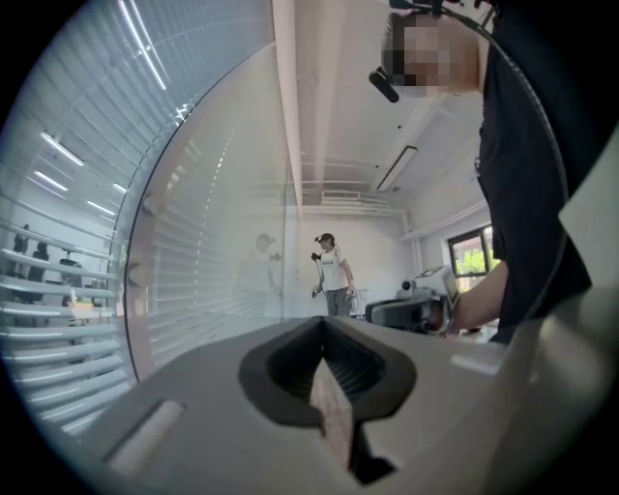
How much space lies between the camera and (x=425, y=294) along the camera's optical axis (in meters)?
0.194

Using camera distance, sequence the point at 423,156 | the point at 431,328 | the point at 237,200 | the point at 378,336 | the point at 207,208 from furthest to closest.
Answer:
the point at 423,156 → the point at 237,200 → the point at 207,208 → the point at 431,328 → the point at 378,336

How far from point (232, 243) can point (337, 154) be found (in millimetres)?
3151

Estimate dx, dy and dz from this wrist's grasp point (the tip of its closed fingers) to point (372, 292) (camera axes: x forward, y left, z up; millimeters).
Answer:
(3320, -1477, -1140)

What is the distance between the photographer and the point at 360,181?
139.31 inches

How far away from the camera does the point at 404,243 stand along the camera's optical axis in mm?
3769

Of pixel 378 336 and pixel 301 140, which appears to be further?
pixel 301 140

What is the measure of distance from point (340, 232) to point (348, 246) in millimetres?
425

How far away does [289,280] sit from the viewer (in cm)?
158.9

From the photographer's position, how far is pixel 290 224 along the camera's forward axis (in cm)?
177.8

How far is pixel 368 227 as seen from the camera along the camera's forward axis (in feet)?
12.921

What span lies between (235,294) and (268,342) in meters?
0.421

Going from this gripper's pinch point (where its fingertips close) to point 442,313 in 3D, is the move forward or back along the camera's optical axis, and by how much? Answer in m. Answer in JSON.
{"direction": "forward", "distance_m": 0.056}

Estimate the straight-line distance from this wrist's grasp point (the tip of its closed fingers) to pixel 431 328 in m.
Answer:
0.196

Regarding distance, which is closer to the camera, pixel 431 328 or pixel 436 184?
pixel 431 328

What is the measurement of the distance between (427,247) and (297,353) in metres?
4.266

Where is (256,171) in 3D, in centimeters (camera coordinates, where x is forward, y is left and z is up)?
(59.8, 25.9, 33.6)

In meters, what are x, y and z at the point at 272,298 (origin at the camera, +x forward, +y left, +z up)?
(0.844, 0.254, -0.326)

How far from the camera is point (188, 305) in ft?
0.703

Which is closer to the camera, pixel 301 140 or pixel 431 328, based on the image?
pixel 431 328

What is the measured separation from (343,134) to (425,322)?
310.9 cm

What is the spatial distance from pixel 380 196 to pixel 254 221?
13.129 feet

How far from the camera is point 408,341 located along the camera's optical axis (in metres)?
0.061

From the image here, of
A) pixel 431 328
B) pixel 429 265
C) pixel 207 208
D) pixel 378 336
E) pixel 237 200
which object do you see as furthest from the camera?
pixel 429 265

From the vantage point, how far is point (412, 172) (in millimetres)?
2851

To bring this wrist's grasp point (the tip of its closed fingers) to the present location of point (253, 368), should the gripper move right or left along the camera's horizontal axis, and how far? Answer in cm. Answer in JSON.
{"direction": "left", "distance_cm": 3.3}

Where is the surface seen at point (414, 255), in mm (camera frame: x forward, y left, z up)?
(3503, -2730, -288)
